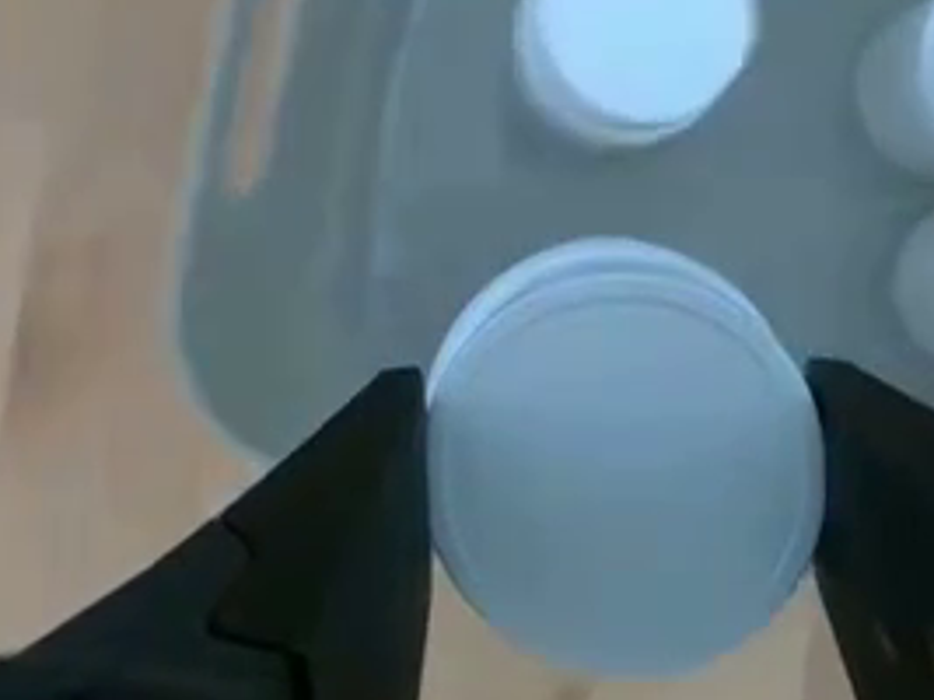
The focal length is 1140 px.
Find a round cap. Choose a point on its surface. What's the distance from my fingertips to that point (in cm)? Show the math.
Where the fingertips would meet: pixel (604, 401), depth: about 11.0 cm
Round cap: pixel (620, 404), depth: about 10.4 cm
Ahead = object depth - fingertip depth = 10.4 - 11.0 = -0.6 cm
Right of the fingertips: about 0.1 cm
Down from the fingertips: about -0.1 cm
Straight-line distance = sqrt(ahead^2 + right^2 + down^2) = sqrt((-0.6)^2 + 0.1^2 + (-0.1)^2) = 0.6 cm
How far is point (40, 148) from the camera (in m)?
0.27
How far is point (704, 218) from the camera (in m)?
0.26
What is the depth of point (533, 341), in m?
0.11
